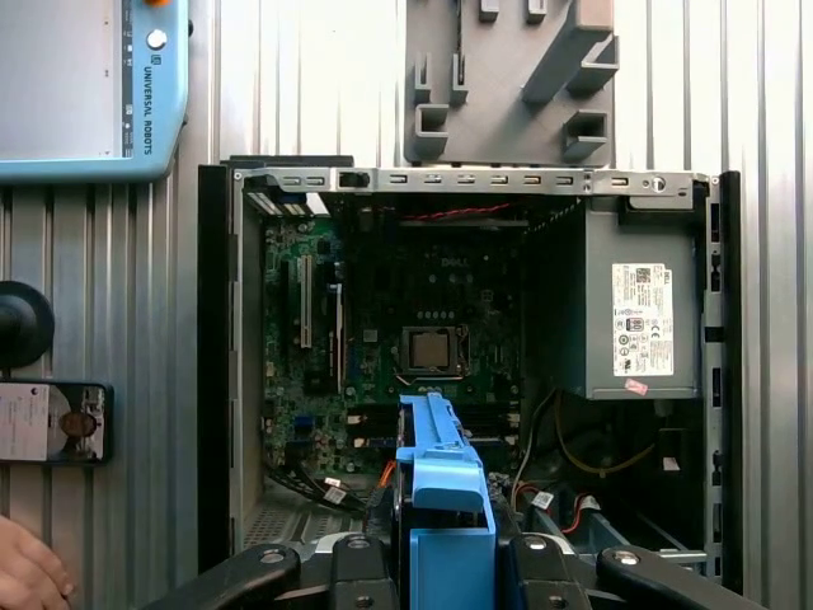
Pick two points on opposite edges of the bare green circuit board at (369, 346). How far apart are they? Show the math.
Actual size ≈ 24.3 cm
Opposite edges: (265, 345), (519, 348)
Size in the image = √((519 - 265)² + (348 - 345)²) = 254 px
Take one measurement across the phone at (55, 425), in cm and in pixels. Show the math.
Actual size ≈ 7.8 cm
Opposite edges: (54, 464), (57, 382)
Size in the image = √((57 - 54)² + (464 - 382)²) = 82 px
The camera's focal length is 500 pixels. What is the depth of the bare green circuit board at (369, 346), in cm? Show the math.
Depth = focal length × actual size / size in the image = 500 × 24.3 / 254 = 47.8 cm
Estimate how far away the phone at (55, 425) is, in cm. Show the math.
Depth = focal length × actual size / size in the image = 500 × 7.8 / 82 = 47.6 cm
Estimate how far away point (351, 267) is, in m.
0.48
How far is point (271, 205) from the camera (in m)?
0.42
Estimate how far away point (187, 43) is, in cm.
45.5
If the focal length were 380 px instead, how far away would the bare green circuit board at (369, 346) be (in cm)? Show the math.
Depth = focal length × actual size / size in the image = 380 × 24.3 / 254 = 36.4 cm
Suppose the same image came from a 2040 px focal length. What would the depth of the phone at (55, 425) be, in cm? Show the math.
Depth = focal length × actual size / size in the image = 2040 × 7.8 / 82 = 194.0 cm
